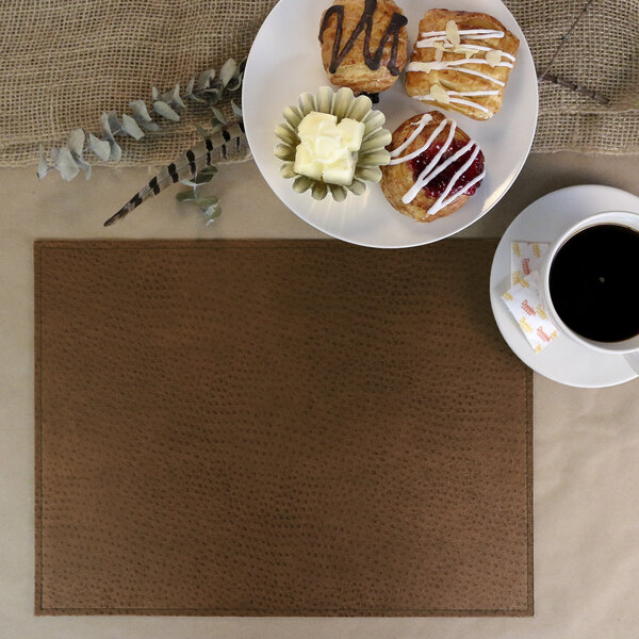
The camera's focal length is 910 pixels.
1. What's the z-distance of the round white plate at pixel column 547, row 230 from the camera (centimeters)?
72.8
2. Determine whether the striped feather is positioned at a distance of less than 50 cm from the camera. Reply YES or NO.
NO
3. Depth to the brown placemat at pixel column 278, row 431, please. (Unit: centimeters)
77.1
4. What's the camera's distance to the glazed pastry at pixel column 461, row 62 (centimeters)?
67.6
